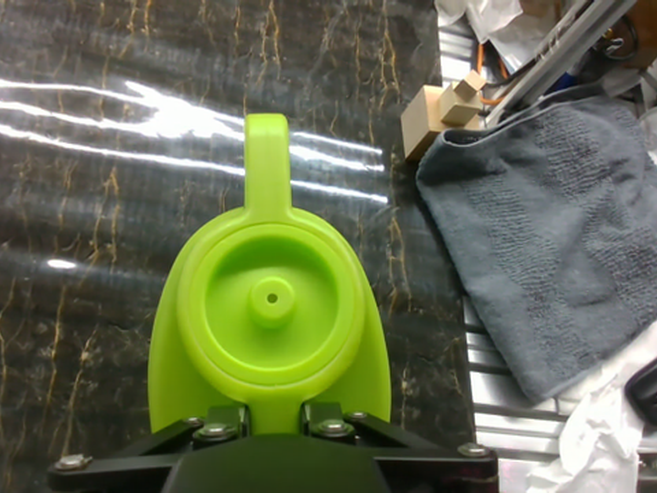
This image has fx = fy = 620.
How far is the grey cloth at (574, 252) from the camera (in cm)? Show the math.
Actual size ≈ 27.1 cm
Edge pixels: (510, 121), (621, 348)
Size in the image = √((621 - 510)² + (348 - 121)²) = 253 px
Depth = focal length · actual size / size in the image = 620 · 27.1 / 253 = 66.4 cm
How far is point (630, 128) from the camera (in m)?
0.767
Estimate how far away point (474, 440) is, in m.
0.592
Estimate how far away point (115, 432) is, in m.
0.509
